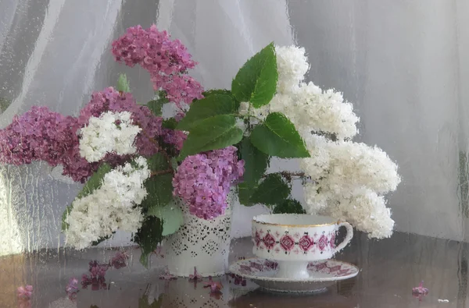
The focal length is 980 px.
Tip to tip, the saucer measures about 14.5 cm.
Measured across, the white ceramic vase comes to 9.9 cm.
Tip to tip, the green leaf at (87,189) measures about 9.0 cm.
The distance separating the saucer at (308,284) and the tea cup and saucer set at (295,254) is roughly 4.0 cm.
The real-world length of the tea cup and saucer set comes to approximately 13.7 cm.
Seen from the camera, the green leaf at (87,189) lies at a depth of 109.9 cm.
